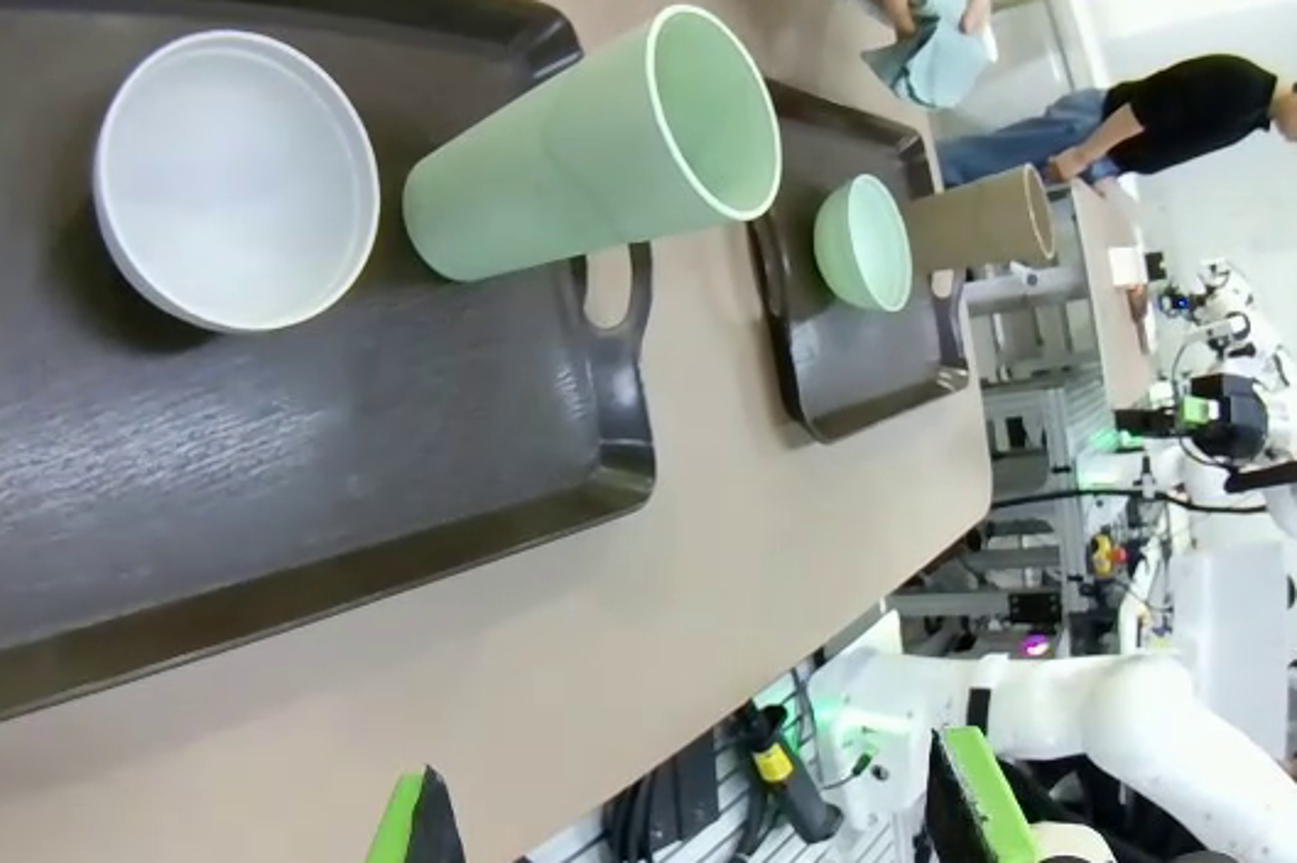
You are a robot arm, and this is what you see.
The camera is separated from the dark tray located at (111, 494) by 297 millimeters.
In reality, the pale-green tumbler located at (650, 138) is 79 millimeters wide.
